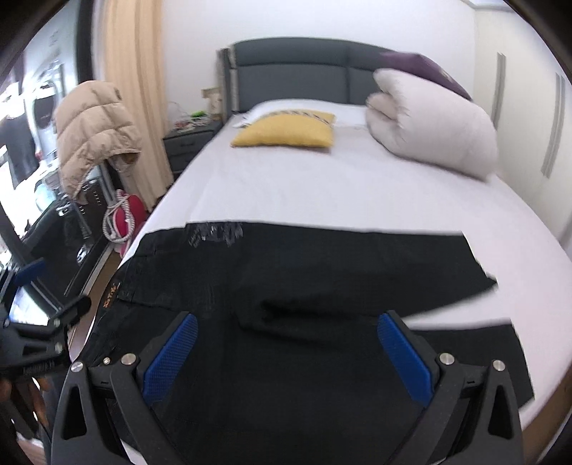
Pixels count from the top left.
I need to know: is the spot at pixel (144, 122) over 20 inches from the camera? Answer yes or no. Yes.
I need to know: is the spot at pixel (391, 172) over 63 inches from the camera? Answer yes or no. No.
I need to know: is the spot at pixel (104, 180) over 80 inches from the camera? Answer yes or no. No.
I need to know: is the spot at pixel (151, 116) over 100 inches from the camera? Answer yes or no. No.
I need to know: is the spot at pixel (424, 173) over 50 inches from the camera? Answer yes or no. No.
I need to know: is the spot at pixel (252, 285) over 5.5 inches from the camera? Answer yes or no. Yes.
